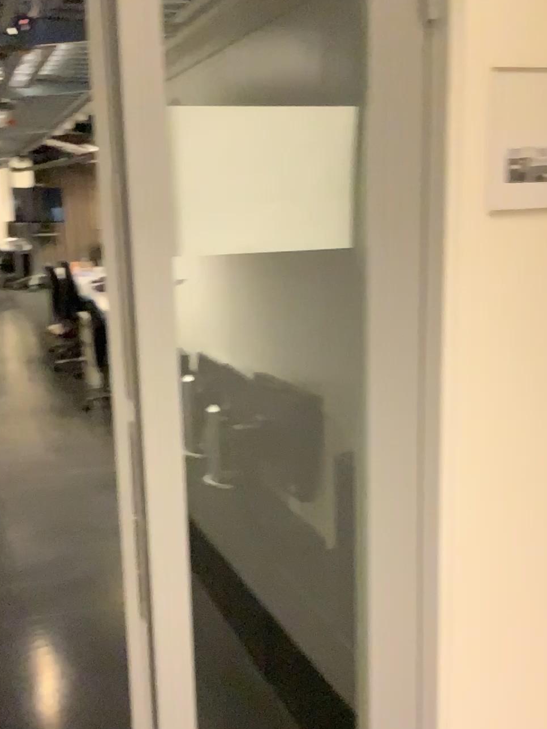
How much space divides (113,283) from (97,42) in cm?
34

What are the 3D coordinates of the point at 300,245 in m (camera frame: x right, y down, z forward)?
(0.04, -0.18, 1.41)

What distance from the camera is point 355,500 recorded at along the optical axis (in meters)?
1.52

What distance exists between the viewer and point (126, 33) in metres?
1.27

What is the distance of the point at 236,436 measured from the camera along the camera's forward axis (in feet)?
9.77

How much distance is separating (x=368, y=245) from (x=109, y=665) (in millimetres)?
2087

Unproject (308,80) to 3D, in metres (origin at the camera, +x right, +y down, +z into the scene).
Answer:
(0.11, -0.90, 2.92)

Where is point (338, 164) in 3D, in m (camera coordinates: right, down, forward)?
(0.10, -0.30, 1.40)

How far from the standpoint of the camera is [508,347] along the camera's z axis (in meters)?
1.51

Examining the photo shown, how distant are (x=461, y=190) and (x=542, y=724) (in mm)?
1001

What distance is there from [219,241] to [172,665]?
0.66 m

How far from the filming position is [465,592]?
1.57 meters

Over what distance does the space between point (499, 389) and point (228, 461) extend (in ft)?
5.20

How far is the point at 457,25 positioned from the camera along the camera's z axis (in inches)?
54.5

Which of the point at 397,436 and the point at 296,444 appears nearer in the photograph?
the point at 397,436

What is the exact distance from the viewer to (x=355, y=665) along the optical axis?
1.54m

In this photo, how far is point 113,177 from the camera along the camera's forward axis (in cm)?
131

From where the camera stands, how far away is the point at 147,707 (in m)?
1.45

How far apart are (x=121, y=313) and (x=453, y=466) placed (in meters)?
0.61
